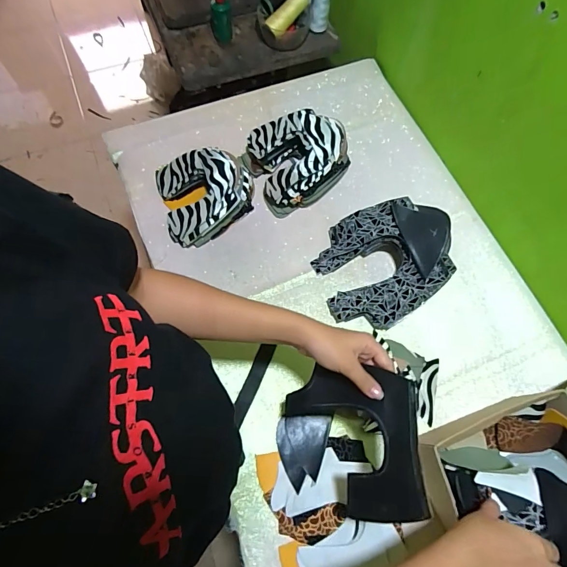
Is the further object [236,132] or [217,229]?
[236,132]

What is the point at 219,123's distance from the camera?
0.731 meters

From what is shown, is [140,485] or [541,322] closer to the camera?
[140,485]

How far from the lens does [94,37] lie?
179.4cm

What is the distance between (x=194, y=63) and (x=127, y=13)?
1542 mm

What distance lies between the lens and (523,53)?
1.707 feet

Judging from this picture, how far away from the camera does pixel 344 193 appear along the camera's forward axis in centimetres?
71.4

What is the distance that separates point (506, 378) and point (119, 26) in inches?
90.96

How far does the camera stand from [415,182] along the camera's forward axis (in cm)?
70.9

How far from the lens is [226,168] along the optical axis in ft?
2.049

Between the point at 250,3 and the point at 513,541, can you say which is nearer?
the point at 513,541

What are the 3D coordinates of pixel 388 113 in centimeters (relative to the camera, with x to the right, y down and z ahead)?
(22.5, -36.4, 78.6)

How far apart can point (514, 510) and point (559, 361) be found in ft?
0.892

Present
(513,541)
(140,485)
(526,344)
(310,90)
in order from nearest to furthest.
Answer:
(140,485) → (513,541) → (526,344) → (310,90)

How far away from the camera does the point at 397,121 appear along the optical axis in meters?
0.786

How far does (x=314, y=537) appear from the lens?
0.501 meters

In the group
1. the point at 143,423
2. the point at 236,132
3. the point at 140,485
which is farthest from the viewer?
the point at 236,132

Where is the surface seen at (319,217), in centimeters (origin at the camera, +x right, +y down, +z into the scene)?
(6.8, -12.3, 68.6)

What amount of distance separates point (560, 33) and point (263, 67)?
22.97 inches

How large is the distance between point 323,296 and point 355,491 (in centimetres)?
30.3

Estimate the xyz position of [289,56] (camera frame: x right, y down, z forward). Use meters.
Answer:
(0.013, -0.533, 0.863)

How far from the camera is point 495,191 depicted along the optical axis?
26.03 inches

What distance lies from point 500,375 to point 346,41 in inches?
36.91
